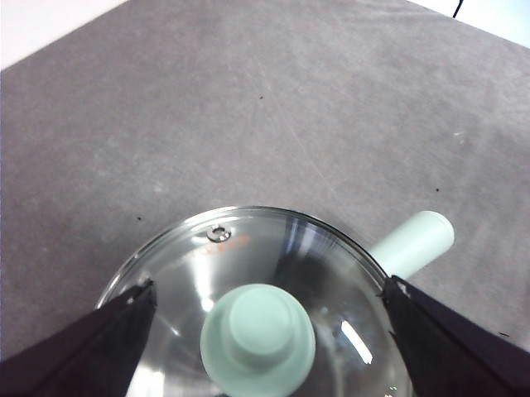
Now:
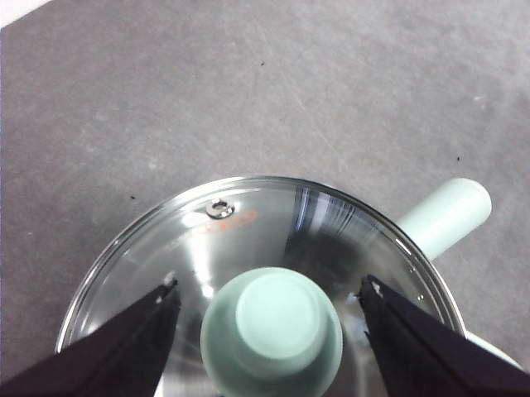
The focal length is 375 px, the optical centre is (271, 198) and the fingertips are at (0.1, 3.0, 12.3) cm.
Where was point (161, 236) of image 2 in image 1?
[168, 256]
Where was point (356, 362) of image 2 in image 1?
[332, 363]
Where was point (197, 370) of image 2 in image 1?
[198, 376]
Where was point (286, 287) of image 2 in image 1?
[269, 299]
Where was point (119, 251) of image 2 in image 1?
[134, 267]
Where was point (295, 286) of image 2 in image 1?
[276, 299]
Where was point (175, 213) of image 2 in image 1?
[180, 236]
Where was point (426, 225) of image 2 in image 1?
[397, 252]
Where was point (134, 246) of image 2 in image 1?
[146, 264]
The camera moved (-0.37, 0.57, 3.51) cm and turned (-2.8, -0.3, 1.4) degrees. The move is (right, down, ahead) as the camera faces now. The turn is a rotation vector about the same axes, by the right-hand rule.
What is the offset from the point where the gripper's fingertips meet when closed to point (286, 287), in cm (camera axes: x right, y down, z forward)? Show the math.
Same point in image 1: (269, 299)
Lens distortion: small
With the camera's turn undone = (269, 299) rotated by (2.8, 0.3, -1.4) degrees = (273, 280)
Shift in x = 273 - 286 = -13 px
Pixels from centre = 273 - 271 = 2 px
Depth = (focal length * move right - pixels from centre * move ahead) / shift = (375 * (-0.37) - 2 * 3.51) / (-13) = (-138.75 - 7.02) / (-13) = -145.77 / (-13) = 11.2 cm
Right of the camera = (x - centre x) * depth / focal length = (286 - 271) * 11.2 / 375 = 0.4 cm
Down from the camera = (y - centre y) * depth / focal length = (287 - 198) * 11.2 / 375 = 2.7 cm
Offset = (right, down, depth) - fingertips = (0.4, 2.7, 11.2) - (0.1, 3.0, 12.3) = (0.3, -0.3, -1.1) cm
If I closed now, would that point be between the fingertips? yes
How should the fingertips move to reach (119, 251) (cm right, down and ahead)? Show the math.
Same point in image 1: (134, 267)
Lens distortion: small
With the camera's turn undone = (134, 267) rotated by (2.8, 0.3, -1.4) degrees = (139, 251)
Shift in x = 139 - 119 = 20 px
Pixels from centre = 139 - 271 = -132 px
Depth = (focal length * move right - pixels from centre * move ahead) / shift = (375 * (-0.37) - (-132) * 3.51) / 20 = (-138.75 - (-463.32)) / 20 = 324.57 / 20 = 16.2 cm
Right of the camera = (x - centre x) * depth / focal length = (119 - 271) * 16.2 / 375 = -6.6 cm
Down from the camera = (y - centre y) * depth / focal length = (251 - 198) * 16.2 / 375 = 2.3 cm
Offset = (right, down, depth) - fingertips = (-6.6, 2.3, 16.2) - (0.1, 3.0, 12.3) = (-6.7, -0.7, 3.9) cm
If I closed now, would that point be between the fingertips? no
